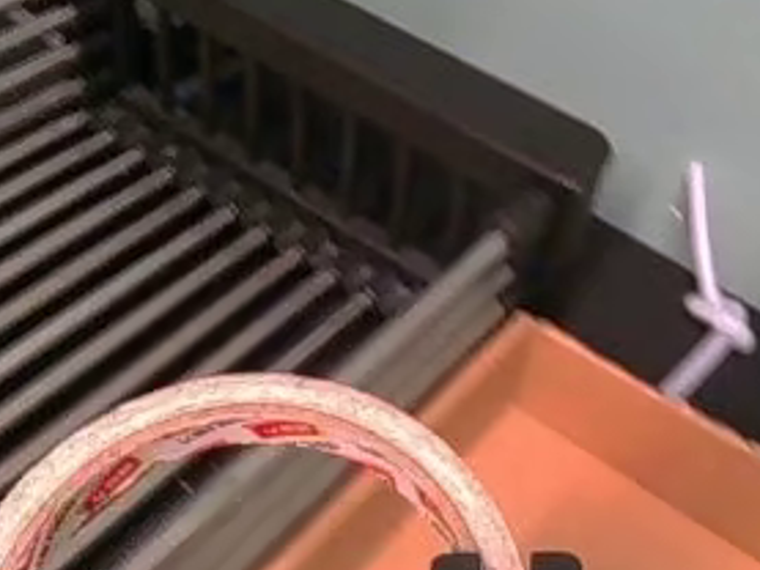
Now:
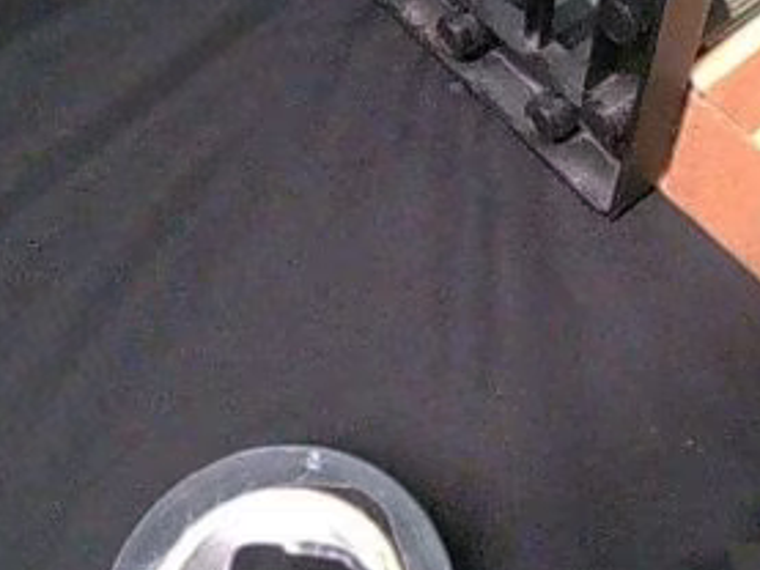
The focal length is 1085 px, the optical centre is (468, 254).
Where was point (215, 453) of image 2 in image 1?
out of view
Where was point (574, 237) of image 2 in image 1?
out of view
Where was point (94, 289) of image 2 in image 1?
out of view
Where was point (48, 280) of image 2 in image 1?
out of view
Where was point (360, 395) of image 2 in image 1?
out of view
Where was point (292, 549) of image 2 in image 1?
out of view
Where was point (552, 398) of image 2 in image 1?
out of view
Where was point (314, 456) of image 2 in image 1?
out of view
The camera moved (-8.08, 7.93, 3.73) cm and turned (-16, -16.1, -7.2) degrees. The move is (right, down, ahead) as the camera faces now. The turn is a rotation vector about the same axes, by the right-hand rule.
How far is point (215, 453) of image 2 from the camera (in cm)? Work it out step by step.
Same point in image 1: out of view, so can't triangulate
Estimated depth: about 21.8 cm
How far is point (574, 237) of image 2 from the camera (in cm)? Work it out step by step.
Same point in image 1: out of view, so can't triangulate
Estimated depth: about 24.3 cm
